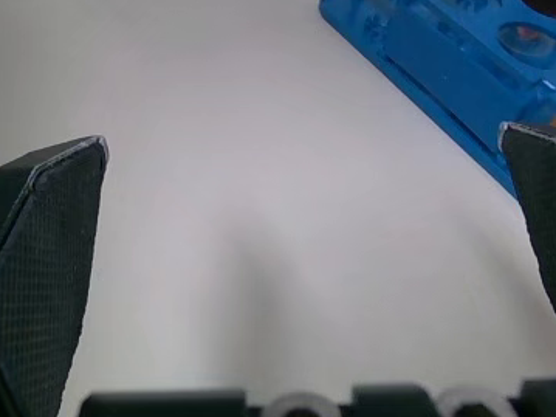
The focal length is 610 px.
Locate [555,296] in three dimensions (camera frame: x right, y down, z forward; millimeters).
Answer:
(40, 12, 90)

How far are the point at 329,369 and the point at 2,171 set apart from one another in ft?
0.41

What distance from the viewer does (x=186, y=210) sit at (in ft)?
0.67

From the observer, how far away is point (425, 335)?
19.2 cm

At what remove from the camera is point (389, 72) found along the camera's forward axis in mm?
259

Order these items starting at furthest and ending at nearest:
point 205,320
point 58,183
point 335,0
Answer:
point 335,0 → point 205,320 → point 58,183

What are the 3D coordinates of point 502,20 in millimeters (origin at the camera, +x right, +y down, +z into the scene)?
(85, -71, 228)

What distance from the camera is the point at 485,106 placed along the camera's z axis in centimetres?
22.5

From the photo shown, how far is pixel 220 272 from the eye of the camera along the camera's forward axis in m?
0.19

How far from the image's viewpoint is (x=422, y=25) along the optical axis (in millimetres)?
235

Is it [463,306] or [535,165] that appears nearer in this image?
[535,165]

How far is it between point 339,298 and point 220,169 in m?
0.06

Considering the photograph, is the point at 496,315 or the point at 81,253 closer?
the point at 81,253

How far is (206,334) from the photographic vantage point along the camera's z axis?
18.0cm

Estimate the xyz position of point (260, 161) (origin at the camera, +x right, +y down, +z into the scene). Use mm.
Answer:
(-6, -17, 223)

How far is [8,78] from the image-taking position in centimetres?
22.6

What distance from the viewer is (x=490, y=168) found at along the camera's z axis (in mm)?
235

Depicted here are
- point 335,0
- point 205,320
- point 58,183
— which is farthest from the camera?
point 335,0

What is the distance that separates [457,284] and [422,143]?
0.207 ft

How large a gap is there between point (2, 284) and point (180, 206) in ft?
0.46

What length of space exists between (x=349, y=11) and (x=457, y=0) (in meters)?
0.05
